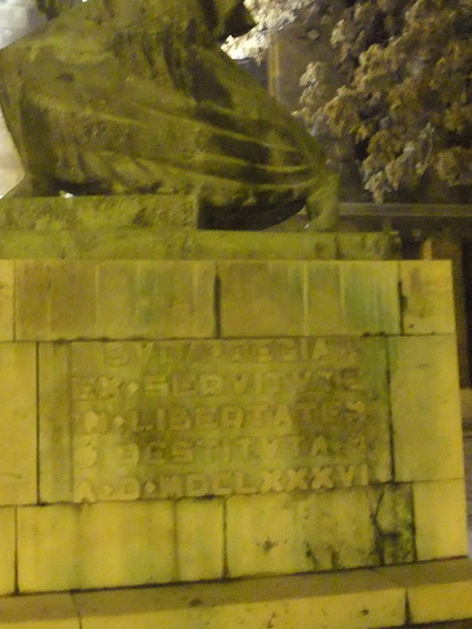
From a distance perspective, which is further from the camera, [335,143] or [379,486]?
[335,143]

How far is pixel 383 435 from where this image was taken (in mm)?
3701

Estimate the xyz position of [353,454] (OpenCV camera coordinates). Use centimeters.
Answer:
(49, 58, 365)

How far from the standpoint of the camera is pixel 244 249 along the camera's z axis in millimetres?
3697

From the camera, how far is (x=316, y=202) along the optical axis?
400 cm

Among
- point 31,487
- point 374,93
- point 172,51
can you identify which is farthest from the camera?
point 374,93

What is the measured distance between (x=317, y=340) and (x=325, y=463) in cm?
50

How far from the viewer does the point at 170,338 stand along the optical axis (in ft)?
11.4

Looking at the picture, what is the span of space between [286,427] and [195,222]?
3.13ft

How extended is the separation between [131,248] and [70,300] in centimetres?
37

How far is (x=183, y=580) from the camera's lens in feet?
11.3

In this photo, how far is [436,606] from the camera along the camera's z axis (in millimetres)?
3399

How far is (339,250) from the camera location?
3.83 meters

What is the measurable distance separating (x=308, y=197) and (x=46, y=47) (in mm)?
1417

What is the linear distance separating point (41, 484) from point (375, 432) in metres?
1.40

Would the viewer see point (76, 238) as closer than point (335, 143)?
Yes

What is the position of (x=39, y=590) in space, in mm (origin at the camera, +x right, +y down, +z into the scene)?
(-749, 1043, 3306)

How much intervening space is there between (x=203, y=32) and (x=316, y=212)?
1.05 metres

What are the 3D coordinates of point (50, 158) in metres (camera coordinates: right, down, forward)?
(-0.83, -0.70, 3.72)

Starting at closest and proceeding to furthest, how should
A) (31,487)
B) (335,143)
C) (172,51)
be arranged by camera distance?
(31,487) < (172,51) < (335,143)

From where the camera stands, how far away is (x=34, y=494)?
10.8ft

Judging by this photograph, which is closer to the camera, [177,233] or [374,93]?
[177,233]

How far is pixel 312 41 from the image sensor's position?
53.3 feet
